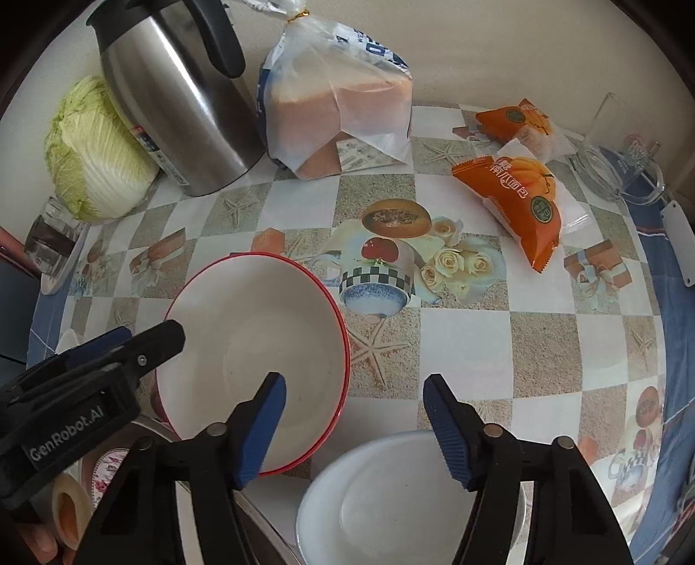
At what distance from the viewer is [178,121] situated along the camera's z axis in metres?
0.16

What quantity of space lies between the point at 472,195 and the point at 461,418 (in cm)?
19.2

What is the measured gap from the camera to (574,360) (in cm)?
14.8

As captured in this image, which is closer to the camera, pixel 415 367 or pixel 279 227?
pixel 415 367

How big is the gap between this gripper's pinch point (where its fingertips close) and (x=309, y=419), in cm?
5.7

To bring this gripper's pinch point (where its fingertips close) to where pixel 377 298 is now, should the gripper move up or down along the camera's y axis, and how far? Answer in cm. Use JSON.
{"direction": "up", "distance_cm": 4.2}

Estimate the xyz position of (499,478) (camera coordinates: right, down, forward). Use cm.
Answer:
(3.9, 4.6, 5.2)

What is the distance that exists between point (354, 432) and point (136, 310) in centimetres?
24.3

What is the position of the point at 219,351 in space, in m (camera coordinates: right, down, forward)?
(-0.096, 0.033, 0.173)

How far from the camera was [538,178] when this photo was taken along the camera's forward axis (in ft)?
0.49

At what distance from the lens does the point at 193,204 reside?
0.24 metres

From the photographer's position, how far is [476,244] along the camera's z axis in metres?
0.19

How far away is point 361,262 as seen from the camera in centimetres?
19.2

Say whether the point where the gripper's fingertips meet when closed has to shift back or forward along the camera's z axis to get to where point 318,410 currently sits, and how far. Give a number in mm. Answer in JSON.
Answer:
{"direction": "forward", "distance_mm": 34}

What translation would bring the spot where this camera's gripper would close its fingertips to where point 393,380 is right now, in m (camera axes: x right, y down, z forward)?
(0.025, 0.011, 0.036)

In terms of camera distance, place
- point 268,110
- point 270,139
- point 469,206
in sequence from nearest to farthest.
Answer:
point 268,110 < point 270,139 < point 469,206

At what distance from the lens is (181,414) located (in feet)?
0.39

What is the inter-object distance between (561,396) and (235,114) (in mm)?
371

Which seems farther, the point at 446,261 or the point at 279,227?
the point at 279,227

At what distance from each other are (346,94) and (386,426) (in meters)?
0.22

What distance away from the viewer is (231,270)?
5.50 inches

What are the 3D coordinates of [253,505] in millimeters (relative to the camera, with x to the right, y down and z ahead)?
(-51, 102, 102)

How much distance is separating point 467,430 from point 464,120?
1.036ft

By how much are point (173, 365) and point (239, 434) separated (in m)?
0.09

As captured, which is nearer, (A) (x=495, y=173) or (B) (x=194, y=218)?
(A) (x=495, y=173)

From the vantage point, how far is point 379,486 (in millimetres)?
126

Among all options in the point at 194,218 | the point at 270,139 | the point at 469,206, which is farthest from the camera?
the point at 194,218
